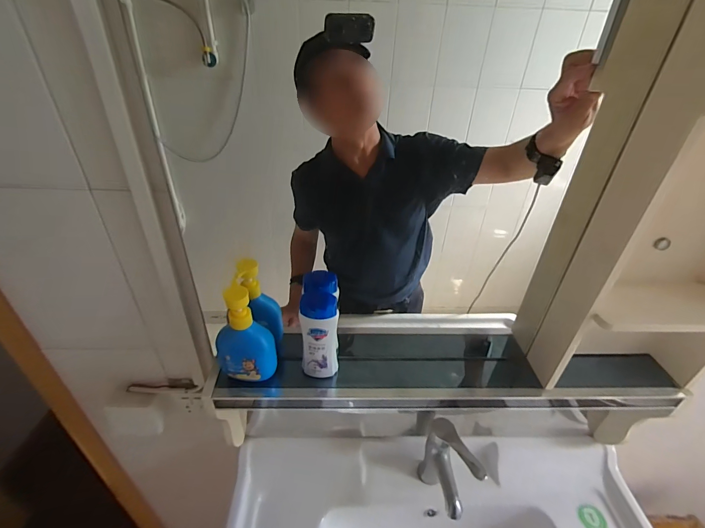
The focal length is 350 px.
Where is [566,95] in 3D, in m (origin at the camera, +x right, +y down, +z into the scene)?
(0.329, -0.259, 0.533)

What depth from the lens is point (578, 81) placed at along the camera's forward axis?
51.2 centimetres

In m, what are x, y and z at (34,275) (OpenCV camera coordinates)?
(-0.862, 0.032, 0.943)

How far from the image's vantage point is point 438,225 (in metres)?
1.872

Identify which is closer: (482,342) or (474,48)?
(482,342)

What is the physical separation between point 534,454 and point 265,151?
1552mm

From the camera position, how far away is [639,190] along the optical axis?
1.290ft

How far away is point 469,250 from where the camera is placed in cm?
204.5

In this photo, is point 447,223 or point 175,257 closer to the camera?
point 175,257

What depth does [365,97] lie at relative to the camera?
789mm

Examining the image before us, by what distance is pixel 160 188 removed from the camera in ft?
1.492

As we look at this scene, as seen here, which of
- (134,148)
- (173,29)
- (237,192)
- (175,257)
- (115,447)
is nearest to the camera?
(134,148)

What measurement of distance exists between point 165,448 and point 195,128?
4.212 ft

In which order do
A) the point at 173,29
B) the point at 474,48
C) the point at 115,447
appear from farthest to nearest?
the point at 474,48 > the point at 173,29 > the point at 115,447

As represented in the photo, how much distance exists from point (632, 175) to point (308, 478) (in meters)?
0.761

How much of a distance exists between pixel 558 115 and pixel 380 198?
46.3 centimetres

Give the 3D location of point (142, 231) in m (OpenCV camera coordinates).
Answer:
(-0.282, -0.043, 0.466)

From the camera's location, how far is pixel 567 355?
511 mm

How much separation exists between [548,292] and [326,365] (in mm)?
371

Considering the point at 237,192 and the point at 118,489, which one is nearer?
the point at 118,489

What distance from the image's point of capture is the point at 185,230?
1.765 meters

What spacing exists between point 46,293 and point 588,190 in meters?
1.340

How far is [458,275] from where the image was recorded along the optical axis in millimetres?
2148
